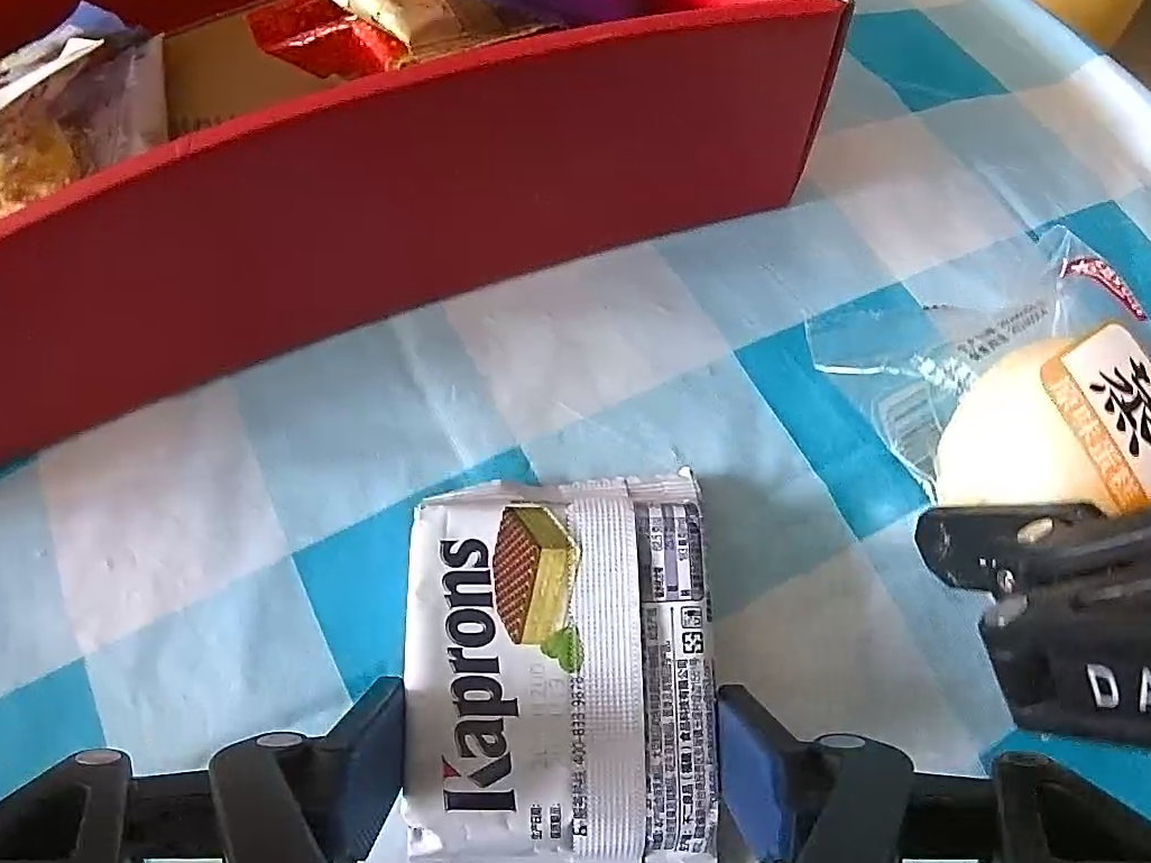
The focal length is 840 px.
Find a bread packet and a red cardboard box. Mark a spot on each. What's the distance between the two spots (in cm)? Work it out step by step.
Bread packet: at (559, 677), depth ≈ 14.3 cm
Red cardboard box: at (297, 221), depth ≈ 15.9 cm
Gap in the image plane ≈ 10.3 cm
Depth gap = 15.9 - 14.3 = 1.6 cm
Distance = √(gap in the image plane² + depth gap²) = √(10.3² + 1.6²) = 10.4 cm
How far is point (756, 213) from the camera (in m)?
0.215
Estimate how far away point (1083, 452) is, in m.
0.138
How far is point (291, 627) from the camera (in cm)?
17.0
